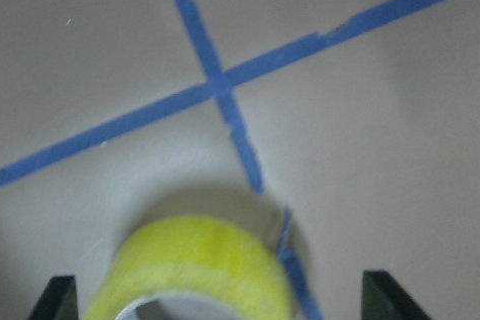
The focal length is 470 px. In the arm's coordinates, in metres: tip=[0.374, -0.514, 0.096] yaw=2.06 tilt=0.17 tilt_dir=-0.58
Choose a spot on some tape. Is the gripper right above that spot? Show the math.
Tape: at (194, 286)
Going straight down, the gripper lands at: (230, 190)
Gap right in the image: about -0.014 m
Gap up in the image: about -0.026 m
Image right, in the arm's axes = (cos(yaw), sin(yaw)) = (cos(2.06), sin(2.06)) = (-0.470, 0.883)
Image up, in the arm's axes = (-sin(yaw), cos(yaw)) = (-0.883, -0.470)
Move = gap right * image right + gap up * image up = -0.014 * (-0.470, 0.883) + (-0.026) * (-0.883, -0.470) = (0.030, 0.000) m
New position = tip + move = (0.374, -0.514) + (0.030, 0.000) = (0.404, -0.514) m
Distance to move = sqrt(0.030^2 + 0.000^2) = 0.030 m
Lined up (within 0.02 m)? 0.030 >= 0.02, so no
